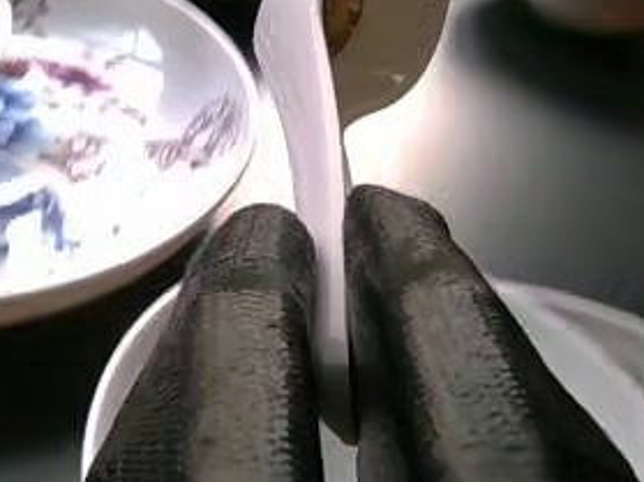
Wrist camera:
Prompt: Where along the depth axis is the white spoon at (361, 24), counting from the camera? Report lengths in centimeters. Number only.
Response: 14.9

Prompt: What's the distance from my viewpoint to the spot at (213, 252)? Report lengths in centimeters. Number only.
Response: 8.6

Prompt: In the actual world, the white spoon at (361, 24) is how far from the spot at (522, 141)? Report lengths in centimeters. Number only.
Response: 28.3

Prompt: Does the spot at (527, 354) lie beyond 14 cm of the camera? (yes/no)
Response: No

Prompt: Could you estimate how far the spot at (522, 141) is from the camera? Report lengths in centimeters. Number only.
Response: 42.1

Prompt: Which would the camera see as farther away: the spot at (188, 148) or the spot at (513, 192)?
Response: spot at (513, 192)

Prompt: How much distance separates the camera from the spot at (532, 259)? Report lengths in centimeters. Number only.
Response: 35.4

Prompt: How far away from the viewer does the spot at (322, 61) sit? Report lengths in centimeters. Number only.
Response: 11.3

